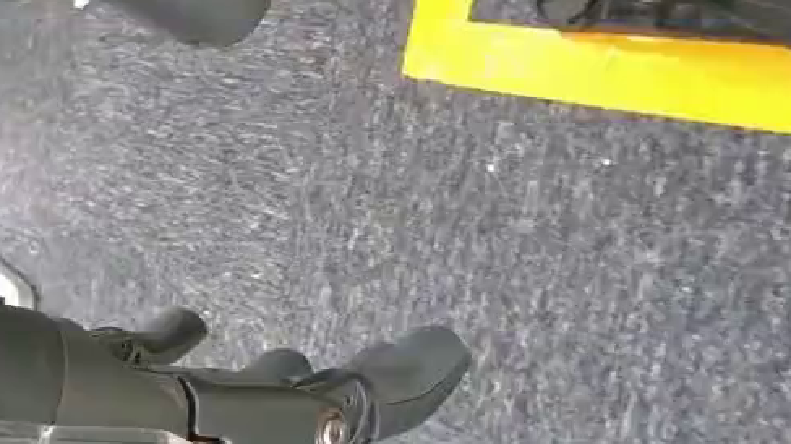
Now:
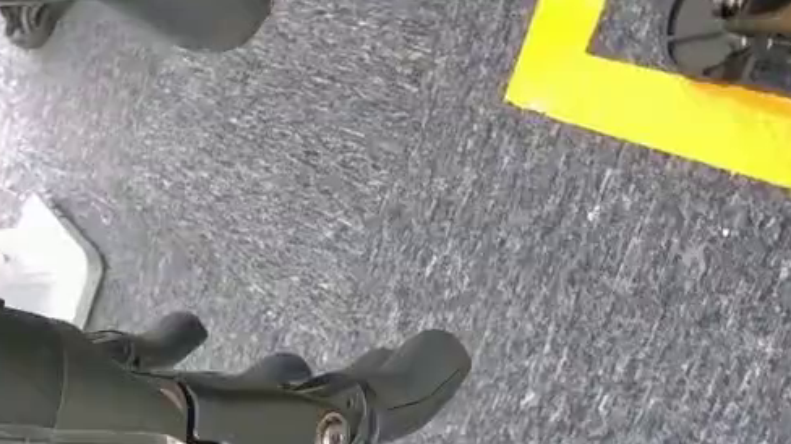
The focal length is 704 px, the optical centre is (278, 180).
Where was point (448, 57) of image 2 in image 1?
[345, 42]
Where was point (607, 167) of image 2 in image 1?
[499, 121]
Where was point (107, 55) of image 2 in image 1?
[18, 89]
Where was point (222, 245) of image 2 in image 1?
[153, 255]
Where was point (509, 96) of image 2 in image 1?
[405, 70]
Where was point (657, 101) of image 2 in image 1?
[533, 55]
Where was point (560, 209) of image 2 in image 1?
[462, 166]
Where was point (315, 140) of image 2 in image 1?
[231, 138]
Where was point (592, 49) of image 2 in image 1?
[473, 17]
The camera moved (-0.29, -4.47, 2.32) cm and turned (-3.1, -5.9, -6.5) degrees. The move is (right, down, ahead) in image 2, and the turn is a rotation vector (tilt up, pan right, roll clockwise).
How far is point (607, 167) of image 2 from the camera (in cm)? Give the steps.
Match in image 1: (499, 121)
Lens distortion: small
With the camera's turn undone = (499, 121) rotated by (3.1, 5.9, 6.5) degrees = (591, 110)
Parallax in y = 110 - 167 = -57 px
Pixels from centre = 110 - 180 = -70 px
Depth = (focal length * move down - pixels from centre * move ahead) / parallax = (704 * (-4.47) - (-70) * 2.32) / (-57) = (-3146.88 - (-162.4)) / (-57) = -2984.48 / (-57) = 52.4 cm
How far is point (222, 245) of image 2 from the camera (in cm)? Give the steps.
Match in image 1: (153, 255)
Lens distortion: small
With the camera's turn undone = (153, 255) rotated by (3.1, 5.9, 6.5) degrees = (222, 206)
Parallax in y = 206 - 245 = -39 px
Pixels from centre = 206 - 180 = 26 px
Depth = (focal length * move down - pixels from centre * move ahead) / parallax = (704 * (-4.47) - 26 * 2.32) / (-39) = (-3146.88 - 60.32) / (-39) = -3207.2 / (-39) = 82.2 cm
